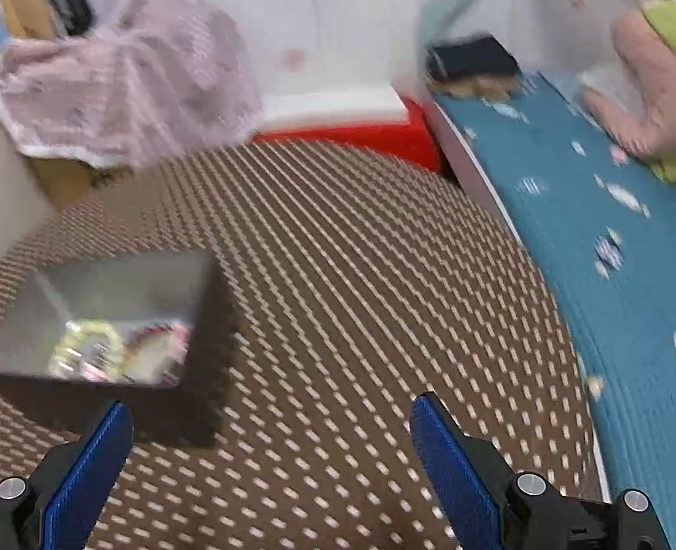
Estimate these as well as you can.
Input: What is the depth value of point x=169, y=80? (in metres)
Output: The depth is 0.920 metres.
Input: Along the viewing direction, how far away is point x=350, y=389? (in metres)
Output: Its depth is about 0.232 metres.
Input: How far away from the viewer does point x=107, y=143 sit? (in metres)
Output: Point x=107, y=143 sits about 0.848 metres away.
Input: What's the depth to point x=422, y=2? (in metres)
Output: It's roughly 1.317 metres from the lens.
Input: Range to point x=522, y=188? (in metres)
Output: It's roughly 0.894 metres from the lens.
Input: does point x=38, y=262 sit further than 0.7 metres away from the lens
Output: No
